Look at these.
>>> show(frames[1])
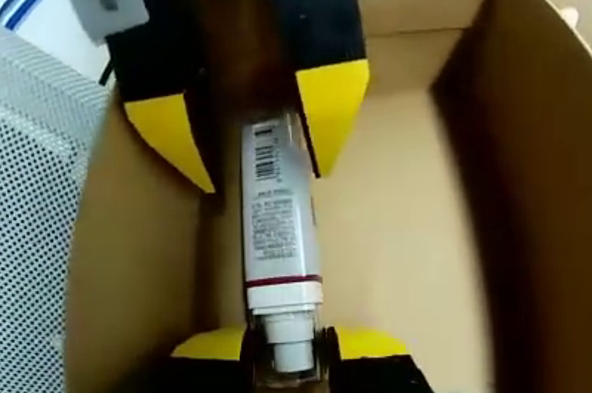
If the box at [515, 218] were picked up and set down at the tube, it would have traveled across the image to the left.
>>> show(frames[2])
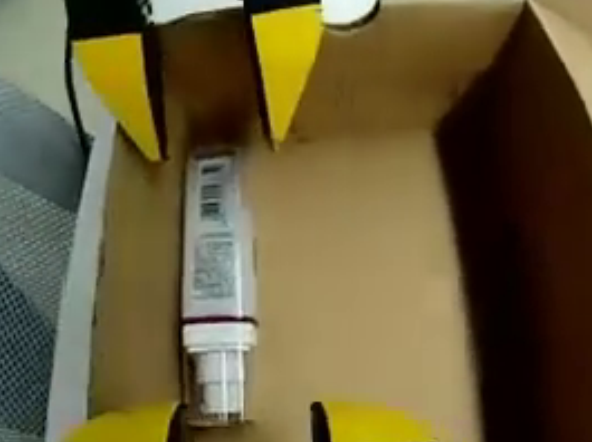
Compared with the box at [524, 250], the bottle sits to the left in the photo.
